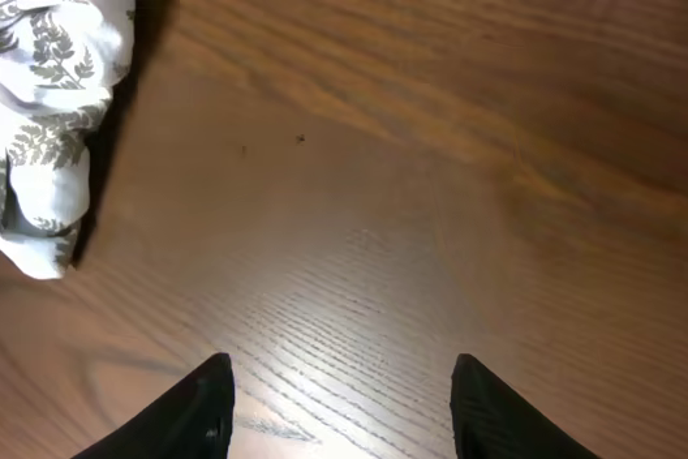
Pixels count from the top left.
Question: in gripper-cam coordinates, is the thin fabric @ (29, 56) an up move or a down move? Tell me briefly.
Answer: Go up to aim at the thin fabric @ (29, 56).

